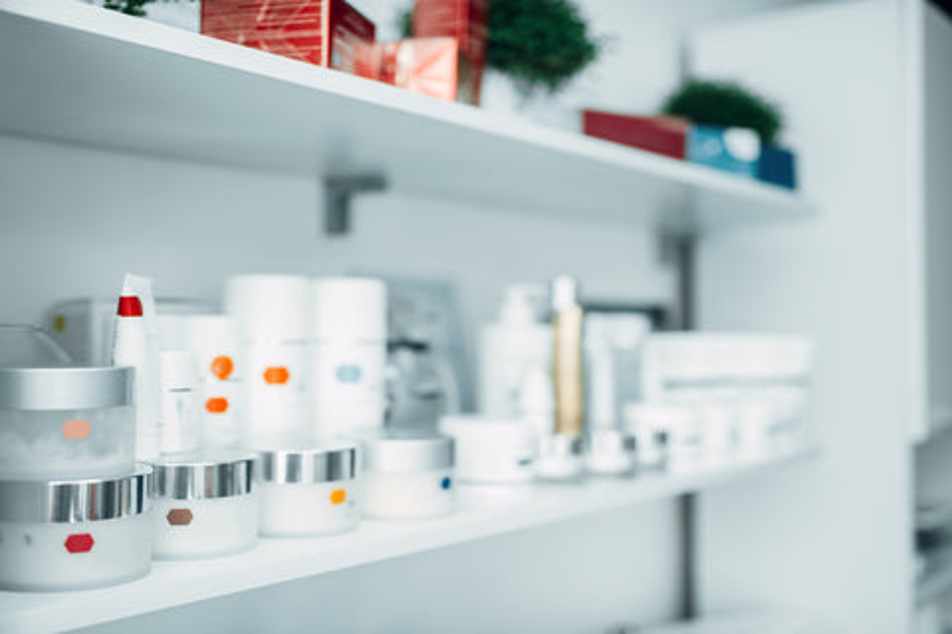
Estimate how far from the lens the white bottle located at x=348, y=355 is. Tell me briefly. Answer: It's roughly 46.9 inches from the lens.
How far away from the viewer does the cylindrical container located at x=272, y=357 sit? Tell me briefly. Answer: Estimated at 45.3 inches.
Compute the depth of the silver jar lid located at x=203, y=476 in camera coordinates. Tell me briefly. Answer: It's about 39.4 inches away.
Give me the depth of the red box located at x=639, y=131. Tell me briefly. Answer: Looks like 59.4 inches.
Estimate the distance between the camera and the point at x=459, y=236. Tell me briefly. Answer: 62.1 inches, roughly.
Estimate how far from the lens the white cosmetic jar located at x=205, y=506 is. Tell me briefly. Answer: Its depth is about 39.7 inches.
Am I right that the point at x=28, y=337 is closer to the camera than the point at x=687, y=456, or not? Answer: Yes.
